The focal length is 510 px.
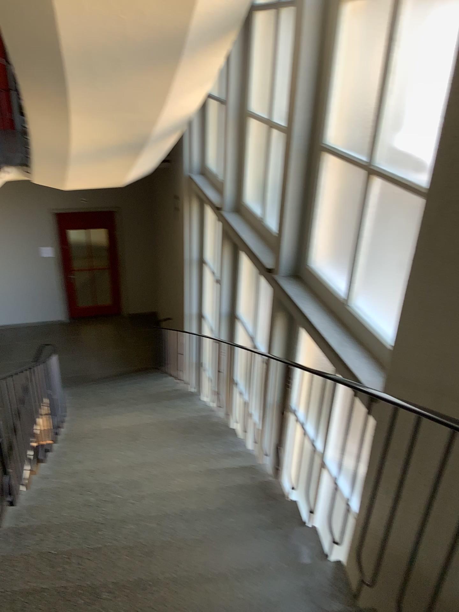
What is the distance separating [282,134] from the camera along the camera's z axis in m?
3.39

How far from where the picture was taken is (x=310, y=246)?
367 centimetres

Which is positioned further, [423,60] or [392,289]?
[392,289]

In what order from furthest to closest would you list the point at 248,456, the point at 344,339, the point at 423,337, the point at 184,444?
1. the point at 184,444
2. the point at 248,456
3. the point at 344,339
4. the point at 423,337

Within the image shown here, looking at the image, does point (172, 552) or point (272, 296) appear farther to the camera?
point (272, 296)

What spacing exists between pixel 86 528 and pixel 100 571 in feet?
1.78

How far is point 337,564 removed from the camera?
7.11ft

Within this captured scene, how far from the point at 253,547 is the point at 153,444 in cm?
189

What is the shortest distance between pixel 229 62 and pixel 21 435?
3.35 meters

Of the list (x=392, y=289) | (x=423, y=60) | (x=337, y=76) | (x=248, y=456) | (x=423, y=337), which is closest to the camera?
(x=423, y=337)

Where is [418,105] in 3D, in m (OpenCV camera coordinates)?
(0.81, -0.83, 2.16)

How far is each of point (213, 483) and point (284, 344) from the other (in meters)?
1.17

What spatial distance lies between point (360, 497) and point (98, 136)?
385 cm

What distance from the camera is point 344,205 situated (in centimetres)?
330

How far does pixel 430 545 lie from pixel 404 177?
63.0 inches

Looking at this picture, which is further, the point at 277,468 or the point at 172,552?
the point at 277,468

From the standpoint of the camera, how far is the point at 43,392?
3467 mm

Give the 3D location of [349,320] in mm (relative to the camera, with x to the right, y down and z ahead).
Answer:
(748, 130, 3139)

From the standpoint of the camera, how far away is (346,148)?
329 centimetres

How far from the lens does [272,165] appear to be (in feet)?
11.8

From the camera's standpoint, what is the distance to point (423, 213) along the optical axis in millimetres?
1949

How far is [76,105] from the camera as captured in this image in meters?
4.04

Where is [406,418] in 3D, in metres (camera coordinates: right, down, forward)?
(0.82, 0.55, 2.35)
